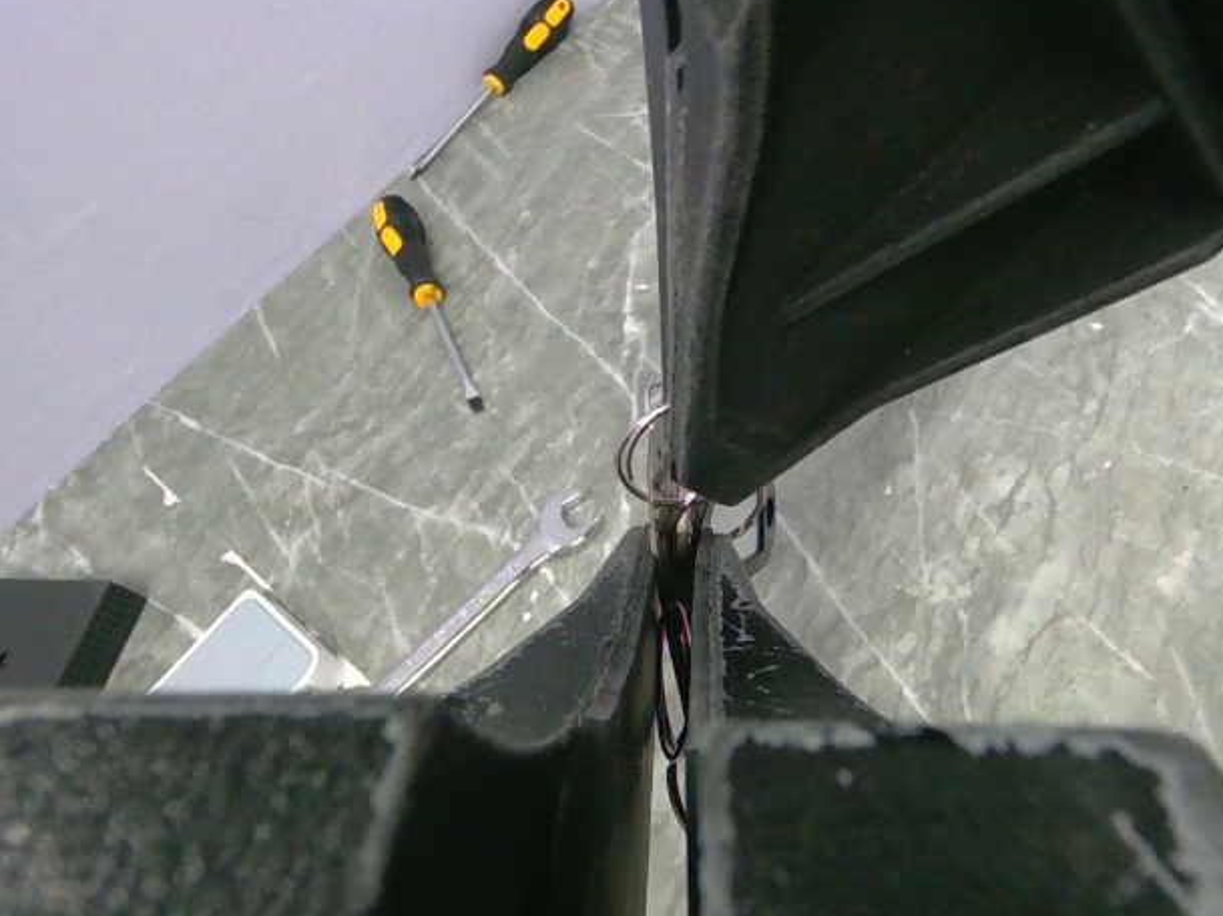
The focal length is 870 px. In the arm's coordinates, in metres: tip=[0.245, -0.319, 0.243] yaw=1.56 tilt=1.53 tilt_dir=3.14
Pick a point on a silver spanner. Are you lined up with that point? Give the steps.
Silver spanner: at (555, 537)
Spot straight below the gripper: (685, 545)
Offset right in the picture ≈ -0.129 m
Offset up in the picture ≈ 0.144 m
Picture right, in the arm's axes = (cos(yaw), sin(yaw)) = (cos(1.56), sin(1.56)) = (0.011, 1.000)
Picture up, in the arm's axes = (-sin(yaw), cos(yaw)) = (-1.000, 0.011)
Move = offset right · picture right + offset up · picture up = -0.129 · (0.011, 1.000) + 0.144 · (-1.000, 0.011) = (-0.145, -0.127) m
New position = tip + move = (0.245, -0.319) + (-0.145, -0.127) = (0.100, -0.446) m
Distance to move = √((-0.145)² + (-0.127)²) = 0.193 m
Lined up (within 0.02 m)? 0.193 ≥ 0.02, so no
